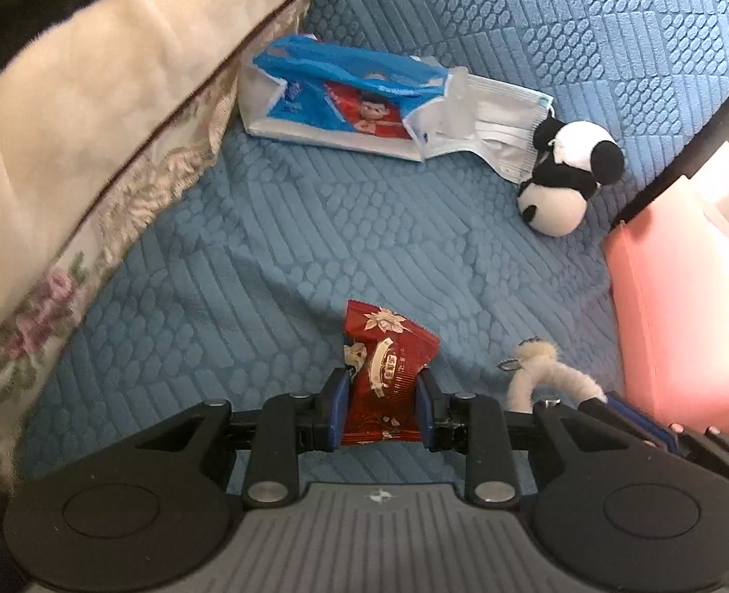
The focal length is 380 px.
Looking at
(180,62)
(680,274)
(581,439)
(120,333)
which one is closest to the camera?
(581,439)

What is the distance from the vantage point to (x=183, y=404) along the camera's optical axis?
0.543ft

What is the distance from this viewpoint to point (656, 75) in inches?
8.40

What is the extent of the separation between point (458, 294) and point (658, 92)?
260 mm

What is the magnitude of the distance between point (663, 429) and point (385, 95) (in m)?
0.253

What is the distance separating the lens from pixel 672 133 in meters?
0.240

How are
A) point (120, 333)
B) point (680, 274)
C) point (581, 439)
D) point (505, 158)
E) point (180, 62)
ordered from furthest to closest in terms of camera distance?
point (505, 158) > point (680, 274) > point (120, 333) > point (180, 62) > point (581, 439)

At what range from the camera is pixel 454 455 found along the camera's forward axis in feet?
0.641

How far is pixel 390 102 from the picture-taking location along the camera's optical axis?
24.3cm

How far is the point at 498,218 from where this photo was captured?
296mm

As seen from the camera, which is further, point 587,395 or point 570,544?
point 587,395

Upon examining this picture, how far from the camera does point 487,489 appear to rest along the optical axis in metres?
0.061

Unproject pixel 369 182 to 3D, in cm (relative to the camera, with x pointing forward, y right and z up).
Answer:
(27.1, 0.3, 8.3)

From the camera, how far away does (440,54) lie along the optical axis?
10.86 inches

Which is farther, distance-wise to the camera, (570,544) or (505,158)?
(505,158)

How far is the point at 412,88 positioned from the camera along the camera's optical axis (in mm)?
231

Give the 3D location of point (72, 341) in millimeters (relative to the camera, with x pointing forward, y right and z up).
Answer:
(157, -153, -24)

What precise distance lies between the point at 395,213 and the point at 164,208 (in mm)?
156

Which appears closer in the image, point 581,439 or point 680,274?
point 581,439

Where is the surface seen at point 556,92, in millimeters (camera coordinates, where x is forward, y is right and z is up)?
(269, 165, 177)

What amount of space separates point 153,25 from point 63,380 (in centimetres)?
17.0

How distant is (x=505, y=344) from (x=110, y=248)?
9.73 inches

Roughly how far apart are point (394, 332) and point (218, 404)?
0.286 feet
